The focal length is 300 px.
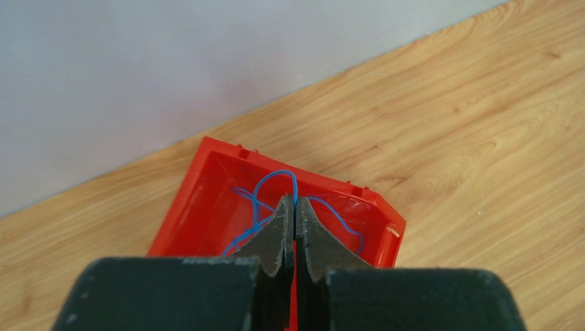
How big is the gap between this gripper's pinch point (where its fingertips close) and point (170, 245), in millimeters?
112

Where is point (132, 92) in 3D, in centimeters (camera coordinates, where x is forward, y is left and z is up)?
(21.8, 12.2, 5.6)

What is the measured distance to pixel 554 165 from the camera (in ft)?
1.026

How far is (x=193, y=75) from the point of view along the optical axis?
0.232m

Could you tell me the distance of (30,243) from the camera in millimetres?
275

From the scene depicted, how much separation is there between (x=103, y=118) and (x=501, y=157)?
37.7 centimetres

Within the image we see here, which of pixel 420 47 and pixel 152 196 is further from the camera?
pixel 420 47

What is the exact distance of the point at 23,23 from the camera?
14.5cm

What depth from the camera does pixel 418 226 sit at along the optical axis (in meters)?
0.291

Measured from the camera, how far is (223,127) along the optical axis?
31.4 centimetres

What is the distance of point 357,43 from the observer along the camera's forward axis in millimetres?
299

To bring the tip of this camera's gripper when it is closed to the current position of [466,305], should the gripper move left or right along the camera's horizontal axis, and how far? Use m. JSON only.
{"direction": "right", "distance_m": 0.019}

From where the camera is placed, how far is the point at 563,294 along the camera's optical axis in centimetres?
27.7

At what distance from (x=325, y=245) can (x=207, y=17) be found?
0.172m

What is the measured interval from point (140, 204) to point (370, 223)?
218 mm

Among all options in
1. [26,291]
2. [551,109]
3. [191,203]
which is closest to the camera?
[191,203]

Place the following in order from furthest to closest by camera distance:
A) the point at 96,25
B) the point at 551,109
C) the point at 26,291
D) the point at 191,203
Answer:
the point at 551,109, the point at 26,291, the point at 191,203, the point at 96,25

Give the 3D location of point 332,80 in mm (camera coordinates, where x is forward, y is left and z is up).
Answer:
(332, -39, 98)

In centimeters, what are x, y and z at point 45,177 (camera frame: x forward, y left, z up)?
(25.9, 22.2, -0.8)

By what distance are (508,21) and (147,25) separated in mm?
406

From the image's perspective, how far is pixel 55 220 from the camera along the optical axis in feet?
0.924

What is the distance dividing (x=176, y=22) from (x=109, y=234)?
0.209m

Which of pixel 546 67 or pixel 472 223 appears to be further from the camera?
pixel 546 67

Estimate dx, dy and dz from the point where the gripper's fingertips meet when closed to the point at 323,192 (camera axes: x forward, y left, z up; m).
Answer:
(0.076, -0.021, -0.001)

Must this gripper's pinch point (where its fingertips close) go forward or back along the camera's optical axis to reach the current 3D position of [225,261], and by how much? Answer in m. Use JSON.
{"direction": "back", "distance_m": 0.115}

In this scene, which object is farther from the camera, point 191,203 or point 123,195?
point 123,195

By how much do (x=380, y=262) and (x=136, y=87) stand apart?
0.749 feet
